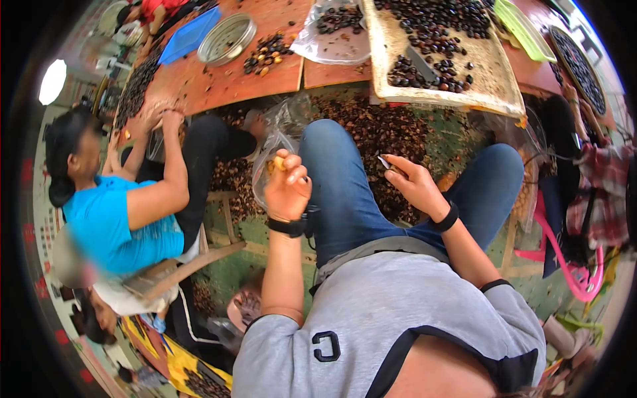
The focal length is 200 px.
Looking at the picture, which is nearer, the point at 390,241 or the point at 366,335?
the point at 366,335

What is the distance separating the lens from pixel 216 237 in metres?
1.002

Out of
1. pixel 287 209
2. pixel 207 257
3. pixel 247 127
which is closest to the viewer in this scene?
pixel 287 209

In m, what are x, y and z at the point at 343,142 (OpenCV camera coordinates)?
(0.025, -0.133, 0.449)

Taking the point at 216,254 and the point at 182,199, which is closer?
the point at 182,199

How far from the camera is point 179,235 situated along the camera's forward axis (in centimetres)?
54.2

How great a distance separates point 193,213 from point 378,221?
22.27 inches

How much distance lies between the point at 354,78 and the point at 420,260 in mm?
460

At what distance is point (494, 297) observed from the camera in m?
0.220

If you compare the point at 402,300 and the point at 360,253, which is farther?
the point at 360,253

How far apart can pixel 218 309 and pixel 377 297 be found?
1280mm

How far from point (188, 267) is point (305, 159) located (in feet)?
2.049

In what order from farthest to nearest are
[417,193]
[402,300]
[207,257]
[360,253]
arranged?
1. [207,257]
2. [360,253]
3. [417,193]
4. [402,300]

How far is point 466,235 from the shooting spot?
312 millimetres

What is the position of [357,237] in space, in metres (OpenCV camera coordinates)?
(0.058, 0.083, 0.453)

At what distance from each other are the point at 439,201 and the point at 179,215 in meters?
0.712

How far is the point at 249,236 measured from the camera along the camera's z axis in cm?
95.6

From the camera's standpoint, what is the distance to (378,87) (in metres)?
0.414

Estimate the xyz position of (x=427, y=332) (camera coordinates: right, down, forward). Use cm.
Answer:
(10.9, 15.0, 18.0)

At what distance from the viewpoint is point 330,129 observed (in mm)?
442

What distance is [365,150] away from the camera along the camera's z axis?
77.9 cm

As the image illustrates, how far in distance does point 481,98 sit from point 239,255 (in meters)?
1.193

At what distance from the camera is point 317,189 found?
0.441 m
